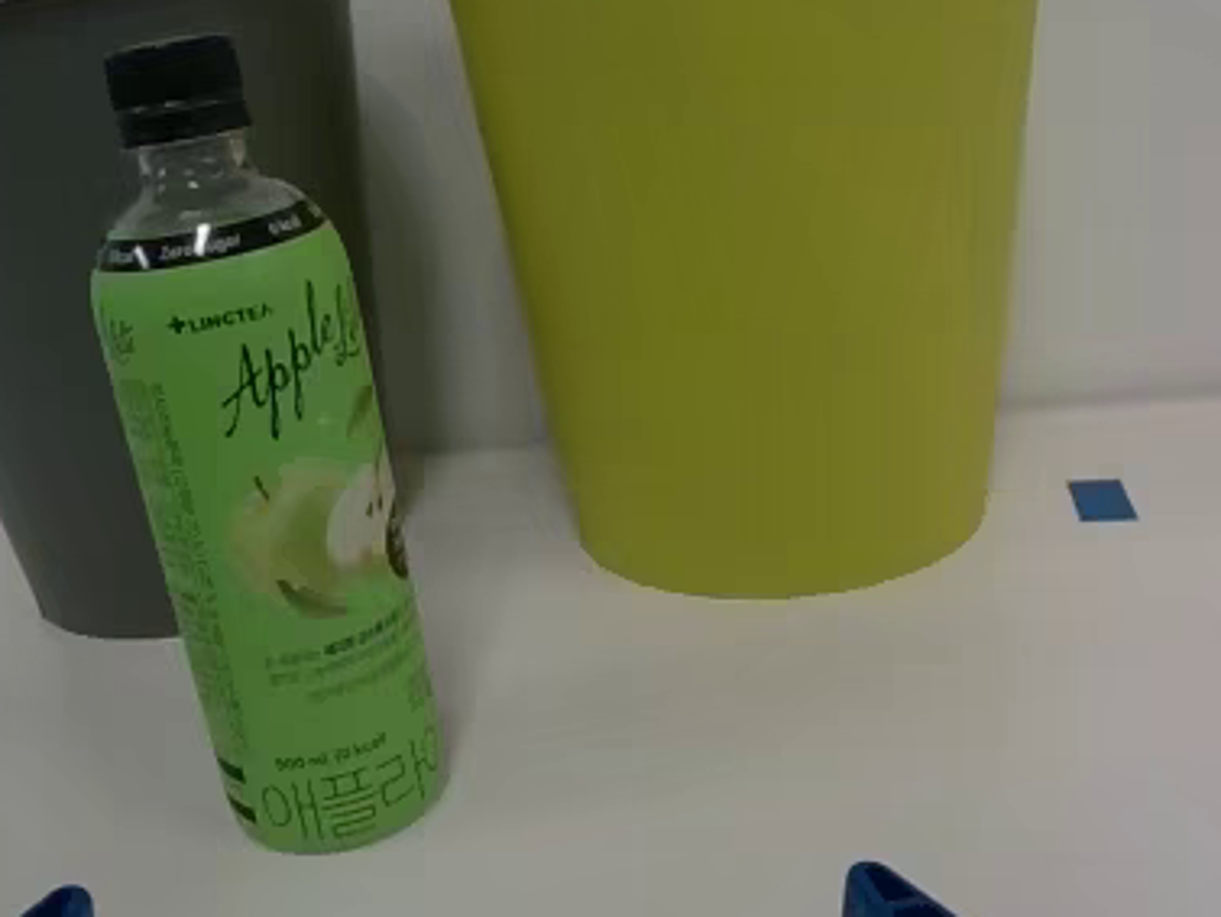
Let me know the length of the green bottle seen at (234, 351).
0.206 metres

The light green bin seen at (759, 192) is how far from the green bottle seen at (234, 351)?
0.176 metres

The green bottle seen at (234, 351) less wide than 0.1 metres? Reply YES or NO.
YES

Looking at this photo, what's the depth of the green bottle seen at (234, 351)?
0.287 metres

